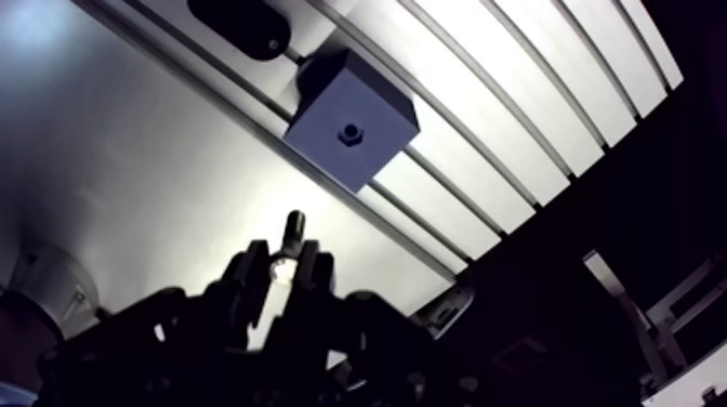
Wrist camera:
Query: Depth reading at the surface at (252, 154) (m)?
Result: 0.385
Query: Estimate how far from the lens the grey-blue cube seen at (368, 91) is. Answer in m.
Result: 0.290
Query: Checking: how far is the surface at (621, 93) from my camera right now (m)?
Result: 0.347
Query: What distance separates the surface at (475, 309) from the camera (m)?
Result: 1.894
Query: How far would I have to move to get from the surface at (252, 154) to the grey-blue cube seen at (368, 91) in a straight line (m)?
Result: 0.147
Query: Depth of the surface at (295, 75) from the viewer (m)?
Result: 0.352
Query: Please tell me whether the surface at (251, 82) or the surface at (346, 205) is farther from the camera.
Result: surface at (346, 205)
Query: The surface at (362, 349) — depth (m)?
Result: 0.123
